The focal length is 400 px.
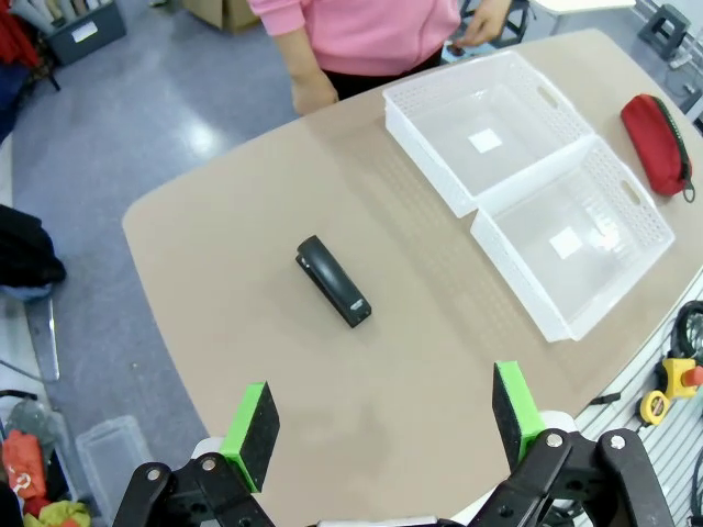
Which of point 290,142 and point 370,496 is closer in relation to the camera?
point 370,496

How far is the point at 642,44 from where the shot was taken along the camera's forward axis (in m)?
2.247

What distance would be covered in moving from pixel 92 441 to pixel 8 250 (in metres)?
0.775

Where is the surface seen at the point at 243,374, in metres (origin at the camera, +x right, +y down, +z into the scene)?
(-0.135, 0.128, 0.464)

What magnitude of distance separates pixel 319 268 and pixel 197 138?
152.1 centimetres

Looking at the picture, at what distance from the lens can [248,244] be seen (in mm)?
524

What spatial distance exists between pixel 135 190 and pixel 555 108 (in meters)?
1.651

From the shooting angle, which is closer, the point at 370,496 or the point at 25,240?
the point at 370,496

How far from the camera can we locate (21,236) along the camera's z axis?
113.5cm

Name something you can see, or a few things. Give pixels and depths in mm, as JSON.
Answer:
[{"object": "counter", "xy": [417, 362], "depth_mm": 479}, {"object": "black stapler", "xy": [333, 282], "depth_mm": 460}]

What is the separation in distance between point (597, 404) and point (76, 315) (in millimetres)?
1743

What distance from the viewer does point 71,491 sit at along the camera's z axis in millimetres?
987

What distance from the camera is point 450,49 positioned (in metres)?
1.329

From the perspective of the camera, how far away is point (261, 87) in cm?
179.9

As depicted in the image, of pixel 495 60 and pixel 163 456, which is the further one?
pixel 163 456

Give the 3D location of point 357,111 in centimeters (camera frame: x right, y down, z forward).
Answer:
(0.6, -25.7, 61.2)

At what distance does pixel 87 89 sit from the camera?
182.7 centimetres

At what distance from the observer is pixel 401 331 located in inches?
19.41
